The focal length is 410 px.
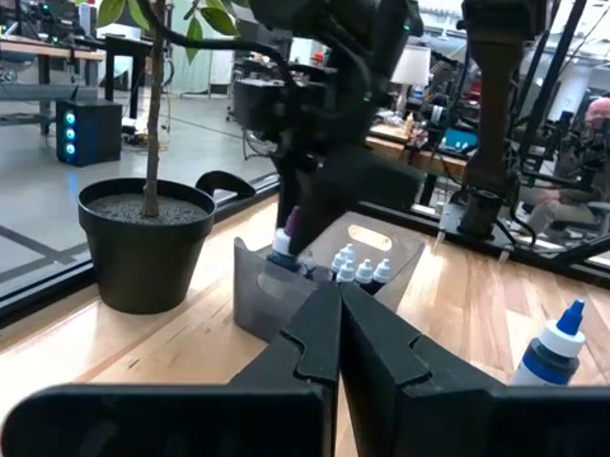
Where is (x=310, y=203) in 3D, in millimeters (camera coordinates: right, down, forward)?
(4, -19, 319)

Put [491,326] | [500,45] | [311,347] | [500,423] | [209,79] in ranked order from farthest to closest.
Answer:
[209,79]
[500,45]
[491,326]
[311,347]
[500,423]

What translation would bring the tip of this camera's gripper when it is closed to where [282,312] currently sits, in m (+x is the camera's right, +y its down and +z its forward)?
(-0.028, 0.048, 0.223)

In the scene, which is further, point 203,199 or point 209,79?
point 209,79

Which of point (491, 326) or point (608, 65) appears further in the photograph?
point (608, 65)

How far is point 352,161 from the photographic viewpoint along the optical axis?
286mm

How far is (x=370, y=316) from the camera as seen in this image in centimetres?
8.2

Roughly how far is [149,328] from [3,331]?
0.102m

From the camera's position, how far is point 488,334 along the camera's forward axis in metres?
0.430

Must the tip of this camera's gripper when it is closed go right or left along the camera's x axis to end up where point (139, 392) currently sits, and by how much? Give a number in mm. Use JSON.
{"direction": "left", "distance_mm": 24}

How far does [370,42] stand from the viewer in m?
0.293

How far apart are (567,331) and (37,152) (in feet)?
11.315

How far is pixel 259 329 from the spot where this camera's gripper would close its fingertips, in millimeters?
252

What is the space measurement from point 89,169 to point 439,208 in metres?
2.755

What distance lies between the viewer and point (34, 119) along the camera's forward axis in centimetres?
297.8

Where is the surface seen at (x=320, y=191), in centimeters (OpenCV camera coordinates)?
(1.2, -2.8, 30.9)

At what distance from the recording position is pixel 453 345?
397mm

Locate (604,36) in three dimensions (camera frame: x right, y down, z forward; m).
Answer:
(2.229, -1.434, 3.042)

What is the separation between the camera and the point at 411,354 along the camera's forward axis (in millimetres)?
67

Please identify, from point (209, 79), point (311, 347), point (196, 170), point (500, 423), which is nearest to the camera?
point (500, 423)

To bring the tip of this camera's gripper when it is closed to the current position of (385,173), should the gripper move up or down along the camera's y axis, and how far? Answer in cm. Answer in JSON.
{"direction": "up", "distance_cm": 5.7}

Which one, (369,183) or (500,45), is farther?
(500,45)

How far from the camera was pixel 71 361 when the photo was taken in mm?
286

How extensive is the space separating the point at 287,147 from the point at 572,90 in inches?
135.59

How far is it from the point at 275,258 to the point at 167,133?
11.564ft

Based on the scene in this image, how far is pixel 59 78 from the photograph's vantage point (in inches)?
124.58

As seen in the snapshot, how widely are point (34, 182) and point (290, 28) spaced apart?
274.0 cm
